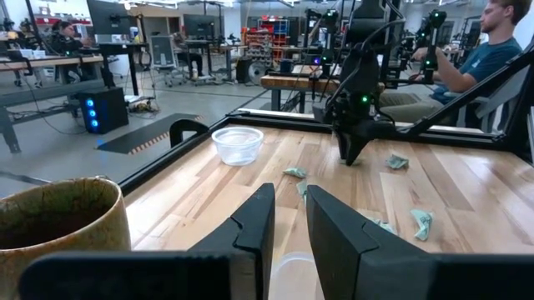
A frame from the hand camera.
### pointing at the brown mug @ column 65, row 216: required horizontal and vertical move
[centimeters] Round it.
Left: 20 cm, down: 9 cm

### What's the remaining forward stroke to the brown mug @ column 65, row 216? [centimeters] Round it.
~12 cm

